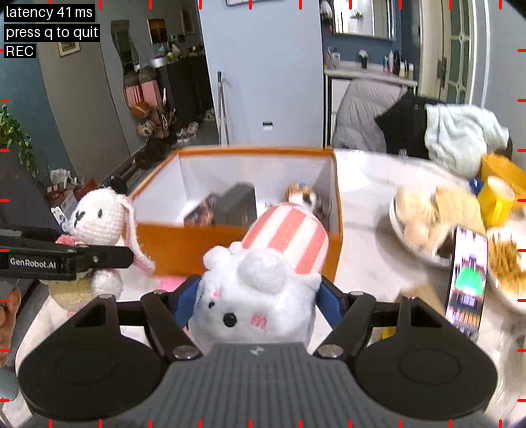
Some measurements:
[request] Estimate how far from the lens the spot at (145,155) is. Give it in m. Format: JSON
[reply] {"estimate_m": 2.31}
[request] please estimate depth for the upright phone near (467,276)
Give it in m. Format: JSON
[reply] {"estimate_m": 0.25}
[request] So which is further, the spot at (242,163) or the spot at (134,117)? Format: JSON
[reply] {"estimate": "spot at (134,117)"}
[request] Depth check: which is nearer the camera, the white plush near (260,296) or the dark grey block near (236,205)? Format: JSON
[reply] {"estimate": "white plush"}
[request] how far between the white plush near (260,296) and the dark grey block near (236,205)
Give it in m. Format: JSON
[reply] {"estimate_m": 0.27}
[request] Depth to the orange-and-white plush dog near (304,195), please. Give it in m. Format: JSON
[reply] {"estimate_m": 0.39}
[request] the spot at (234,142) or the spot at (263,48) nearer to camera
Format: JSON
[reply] {"estimate": "spot at (263,48)"}
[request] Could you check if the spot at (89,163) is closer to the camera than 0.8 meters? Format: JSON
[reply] {"estimate": false}
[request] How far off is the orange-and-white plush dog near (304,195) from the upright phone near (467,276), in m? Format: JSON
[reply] {"estimate_m": 0.29}
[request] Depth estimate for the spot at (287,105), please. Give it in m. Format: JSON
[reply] {"estimate_m": 1.82}
